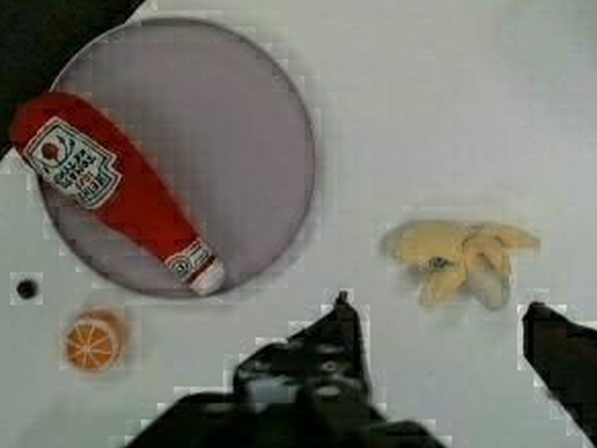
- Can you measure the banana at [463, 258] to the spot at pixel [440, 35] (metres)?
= 0.211
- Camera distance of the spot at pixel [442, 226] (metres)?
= 0.585
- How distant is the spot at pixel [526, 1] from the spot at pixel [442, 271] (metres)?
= 0.268
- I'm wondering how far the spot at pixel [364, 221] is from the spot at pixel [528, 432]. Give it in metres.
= 0.250
